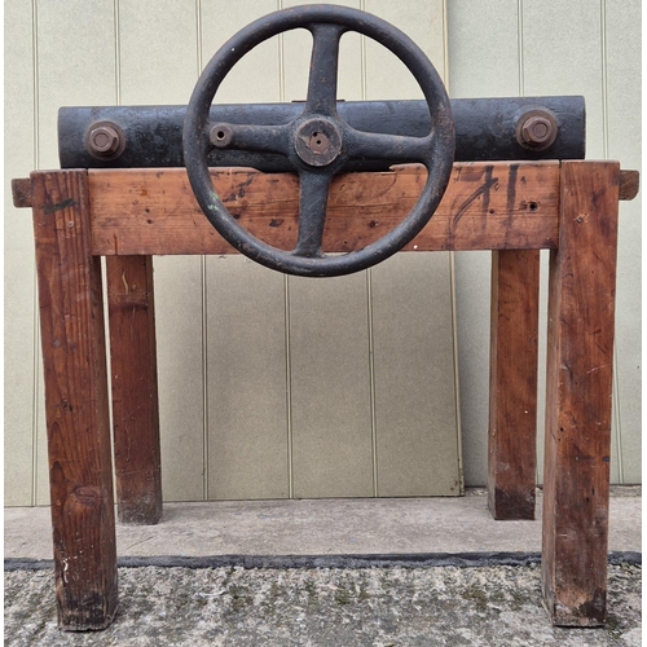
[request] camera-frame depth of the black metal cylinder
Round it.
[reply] The photo places the black metal cylinder at a depth of 6 feet.
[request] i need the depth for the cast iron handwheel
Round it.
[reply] The camera is separated from the cast iron handwheel by 5 feet.
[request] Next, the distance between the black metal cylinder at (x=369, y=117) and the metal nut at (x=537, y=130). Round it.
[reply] The segment joining the black metal cylinder at (x=369, y=117) and the metal nut at (x=537, y=130) has a length of 1 foot.
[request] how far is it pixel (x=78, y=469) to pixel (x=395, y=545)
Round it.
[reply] distance from pixel (x=78, y=469) to pixel (x=395, y=545) is roughly 2 feet
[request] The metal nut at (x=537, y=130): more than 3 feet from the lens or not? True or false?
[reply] True
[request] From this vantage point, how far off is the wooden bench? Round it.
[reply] The depth at the wooden bench is 6 feet.
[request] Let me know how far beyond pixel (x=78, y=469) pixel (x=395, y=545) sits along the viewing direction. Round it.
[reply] With pixel (x=78, y=469) set to zero depth, pixel (x=395, y=545) sits at 1 foot.
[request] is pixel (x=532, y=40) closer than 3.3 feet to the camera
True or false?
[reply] False
